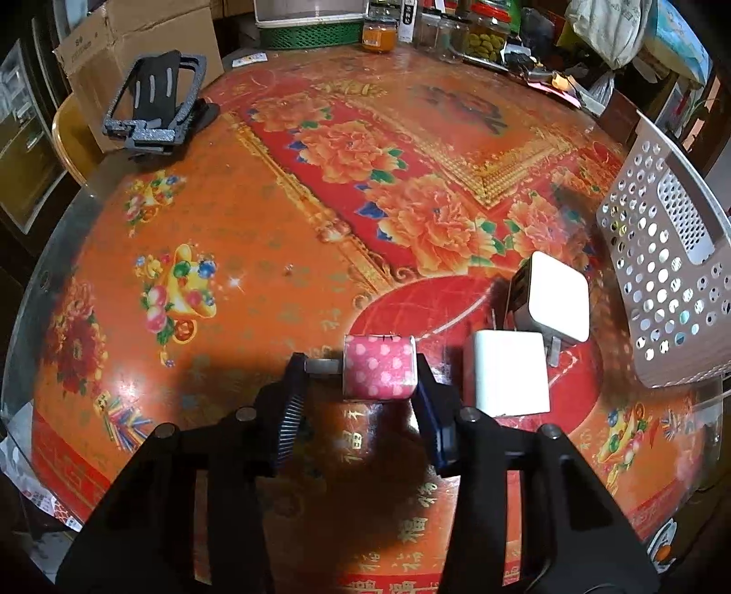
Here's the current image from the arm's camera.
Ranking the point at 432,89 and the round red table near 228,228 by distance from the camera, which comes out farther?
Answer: the point at 432,89
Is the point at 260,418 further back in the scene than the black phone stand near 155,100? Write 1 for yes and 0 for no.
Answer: 0
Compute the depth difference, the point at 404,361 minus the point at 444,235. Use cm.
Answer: approx. -8.2 centimetres
